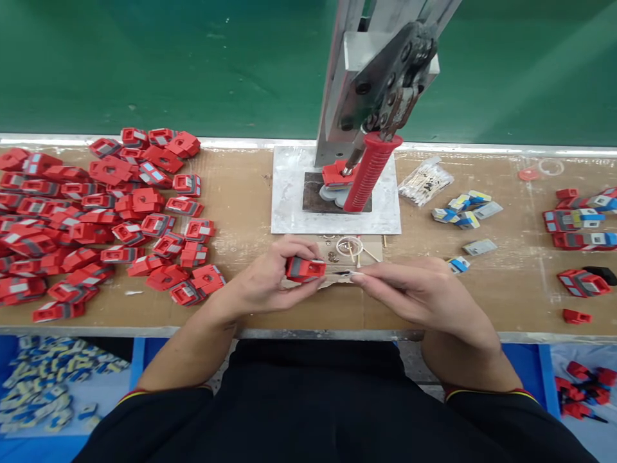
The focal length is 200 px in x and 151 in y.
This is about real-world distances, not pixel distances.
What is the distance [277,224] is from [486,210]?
32.5cm

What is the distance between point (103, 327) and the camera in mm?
289

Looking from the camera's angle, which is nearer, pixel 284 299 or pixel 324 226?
pixel 284 299

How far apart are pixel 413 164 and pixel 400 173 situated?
0.035 metres

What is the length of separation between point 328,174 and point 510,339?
42.7 centimetres

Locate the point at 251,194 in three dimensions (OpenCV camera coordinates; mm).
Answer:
(-94, -80, 330)

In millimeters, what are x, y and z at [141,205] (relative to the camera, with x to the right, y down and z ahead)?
(-251, -52, 292)

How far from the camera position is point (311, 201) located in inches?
11.37

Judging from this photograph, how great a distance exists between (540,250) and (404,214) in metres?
0.237

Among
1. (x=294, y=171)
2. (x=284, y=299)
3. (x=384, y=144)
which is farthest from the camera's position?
(x=294, y=171)

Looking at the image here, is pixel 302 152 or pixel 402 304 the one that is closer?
pixel 402 304

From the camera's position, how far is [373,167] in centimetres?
14.8

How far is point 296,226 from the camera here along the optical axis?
0.306m

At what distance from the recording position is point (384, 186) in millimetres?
327

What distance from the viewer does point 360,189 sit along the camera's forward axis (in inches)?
6.66

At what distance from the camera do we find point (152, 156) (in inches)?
11.56

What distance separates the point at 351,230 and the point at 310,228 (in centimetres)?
6.4

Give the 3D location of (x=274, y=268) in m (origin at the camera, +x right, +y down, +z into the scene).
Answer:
(-0.030, 0.043, 0.175)

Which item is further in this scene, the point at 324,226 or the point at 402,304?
the point at 324,226

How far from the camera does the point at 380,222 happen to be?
31.5 cm

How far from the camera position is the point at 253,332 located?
0.300m

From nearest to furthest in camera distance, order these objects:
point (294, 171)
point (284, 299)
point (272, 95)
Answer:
point (284, 299), point (294, 171), point (272, 95)

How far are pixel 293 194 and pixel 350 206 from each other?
148 millimetres
